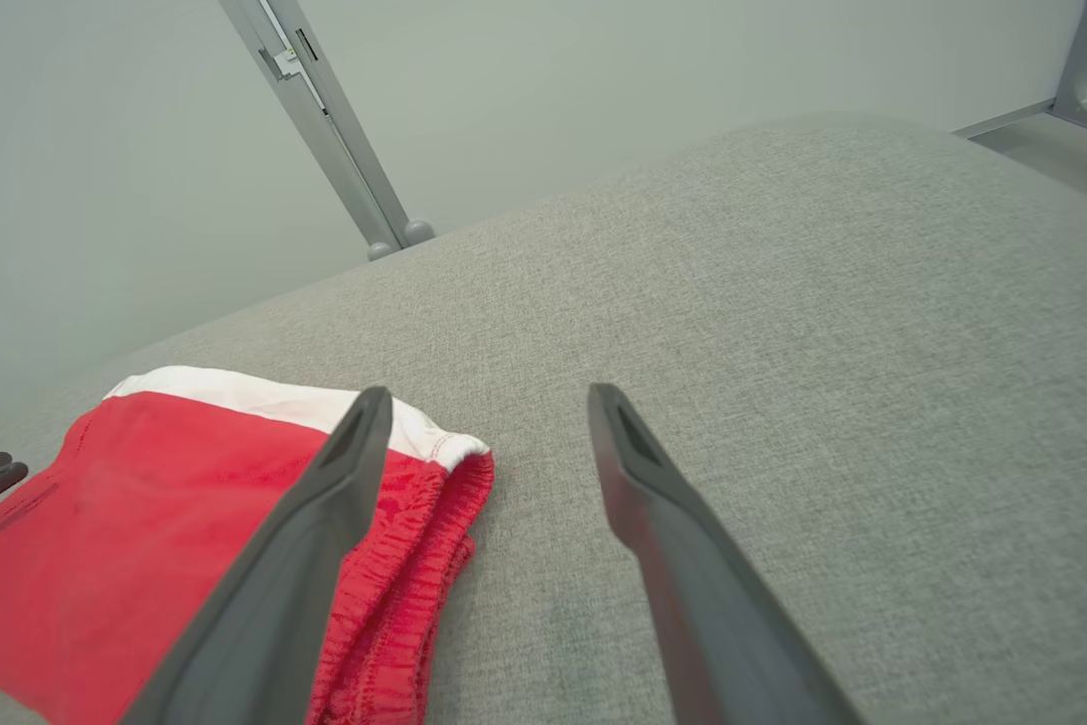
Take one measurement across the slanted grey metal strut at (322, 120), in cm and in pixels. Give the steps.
Physical size ≈ 6.9 cm
Endpoints: (300, 134), (349, 105)
Size in the image = √((349 − 300)² + (134 − 105)²) = 57 px
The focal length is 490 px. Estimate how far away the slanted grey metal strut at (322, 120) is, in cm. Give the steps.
Distance = focal length × physical size ÷ size in the image = 490 × 6.9 ÷ 57 = 59.3 cm
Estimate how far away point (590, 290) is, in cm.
25.3
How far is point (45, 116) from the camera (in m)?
0.551
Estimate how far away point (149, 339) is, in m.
0.773
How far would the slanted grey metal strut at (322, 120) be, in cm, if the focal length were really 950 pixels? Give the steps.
Distance = focal length × physical size ÷ size in the image = 950 × 6.9 ÷ 57 = 115.0 cm
